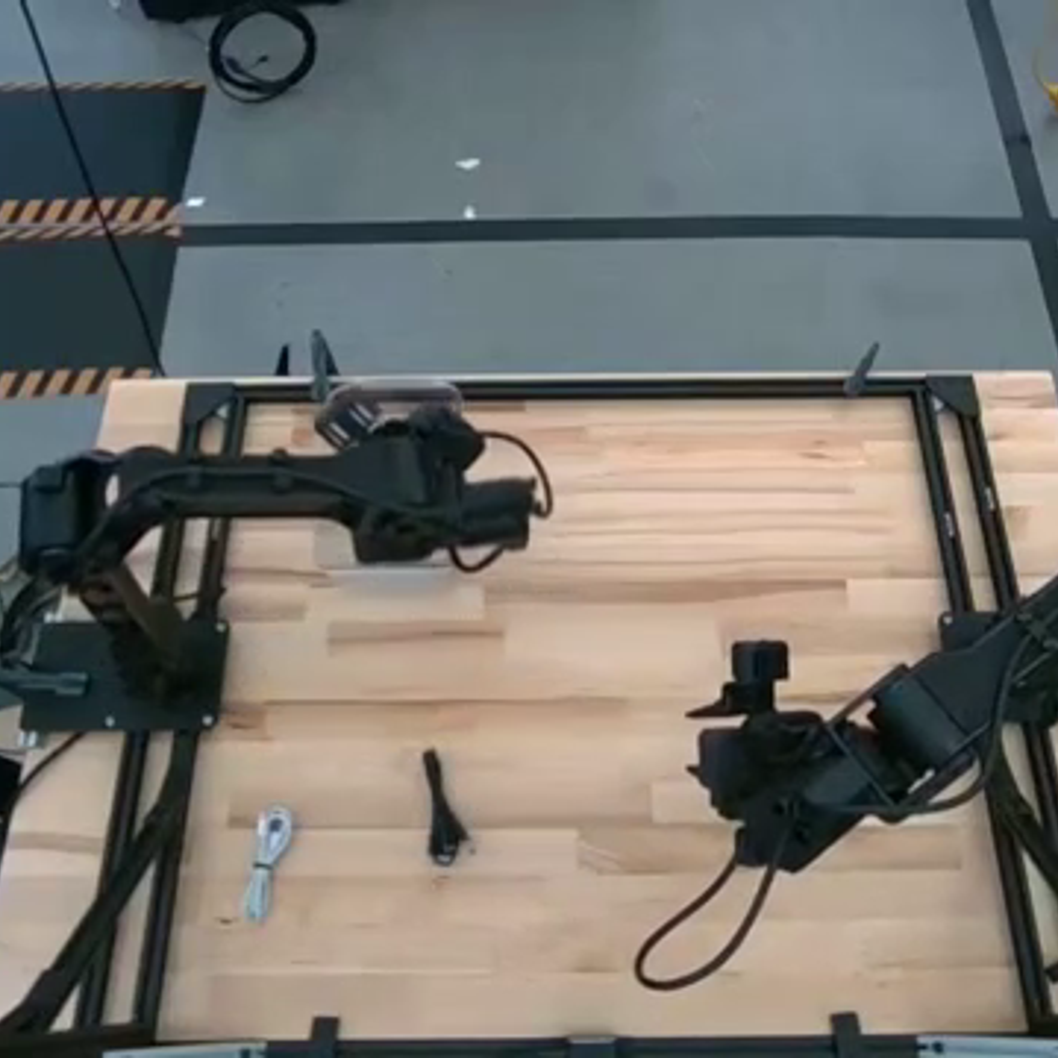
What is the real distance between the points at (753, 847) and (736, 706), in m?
0.112
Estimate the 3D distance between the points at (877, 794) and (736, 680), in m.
0.157
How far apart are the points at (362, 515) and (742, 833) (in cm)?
39.3
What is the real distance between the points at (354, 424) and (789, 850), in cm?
51.0
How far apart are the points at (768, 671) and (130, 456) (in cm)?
51.5
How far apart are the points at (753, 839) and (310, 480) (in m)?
0.448
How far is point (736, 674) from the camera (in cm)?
76.6
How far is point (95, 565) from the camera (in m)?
0.685
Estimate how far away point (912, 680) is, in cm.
63.8
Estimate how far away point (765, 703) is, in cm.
77.2
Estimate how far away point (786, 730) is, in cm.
72.4
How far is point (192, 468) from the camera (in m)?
0.679
